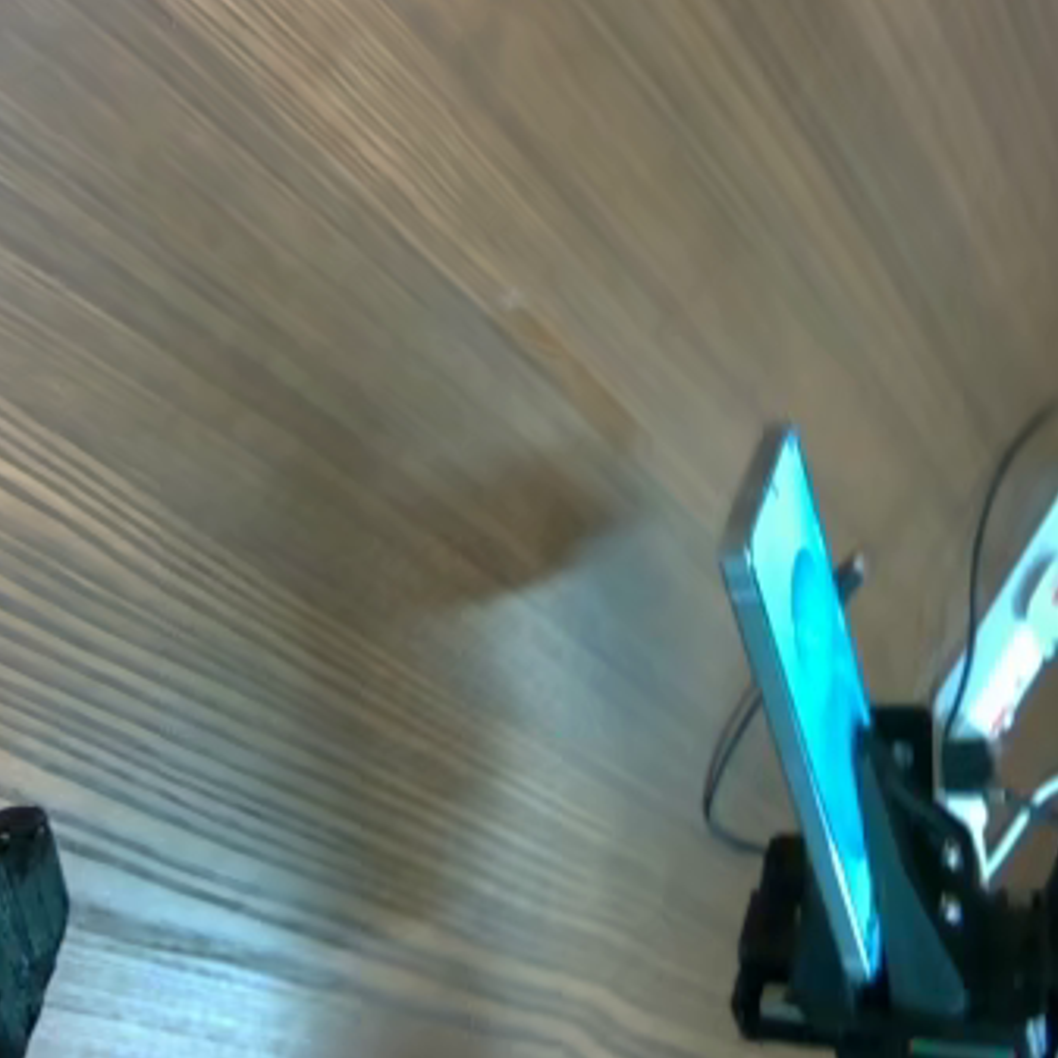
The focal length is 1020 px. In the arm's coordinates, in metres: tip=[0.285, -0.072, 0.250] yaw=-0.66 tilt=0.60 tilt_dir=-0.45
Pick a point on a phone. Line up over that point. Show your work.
Phone: at (795, 638)
Spot straight below the gripper: (69, 363)
Gap right in the image ≈ 0.137 m
Gap up in the image ≈ -0.056 m
Image right, in the arm's axes = (cos(yaw), sin(yaw)) = (cos(-0.66), sin(-0.66)) = (0.790, -0.613)
Image up, in the arm's axes = (-sin(yaw), cos(yaw)) = (0.613, 0.790)
Move = gap right × image right + gap up × image up = 0.137 × (0.790, -0.613) + (-0.056) × (0.613, 0.790) = (0.074, -0.128) m
Goal = tip + move = (0.285, -0.072) + (0.074, -0.128) = (0.359, -0.200) m
Length of the move = √(0.074² + (-0.128)²) = 0.148 m
Lined up before the move (within 0.02 m)? 0.148 ≥ 0.02, so no
